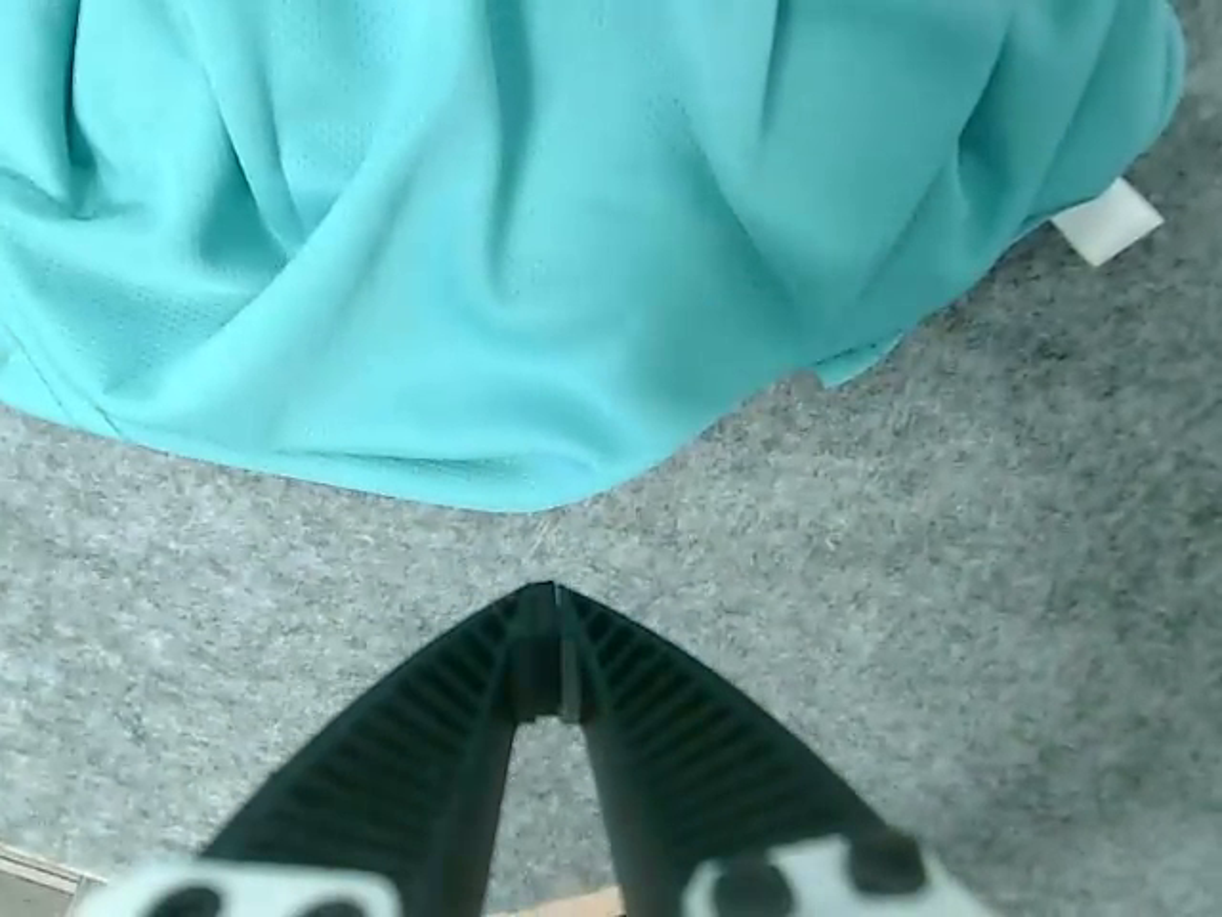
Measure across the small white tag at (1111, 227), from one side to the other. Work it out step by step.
Real span ~ 1.1 cm
Opposite edges: (1092, 199), (1125, 248)
Span in pixels = sqrt((1125 - 1092)**2 + (248 - 199)**2) = 59 px
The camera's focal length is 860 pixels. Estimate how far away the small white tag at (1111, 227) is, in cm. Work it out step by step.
Distance = focal length * real span / span in pixels = 860 * 1.1 / 59 = 16.0 cm
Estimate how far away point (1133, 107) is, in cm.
13.9
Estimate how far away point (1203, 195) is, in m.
0.165
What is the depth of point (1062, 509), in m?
0.194
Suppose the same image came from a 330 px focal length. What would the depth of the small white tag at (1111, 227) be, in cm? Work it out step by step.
Distance = focal length * real span / span in pixels = 330 * 1.1 / 59 = 6.2 cm
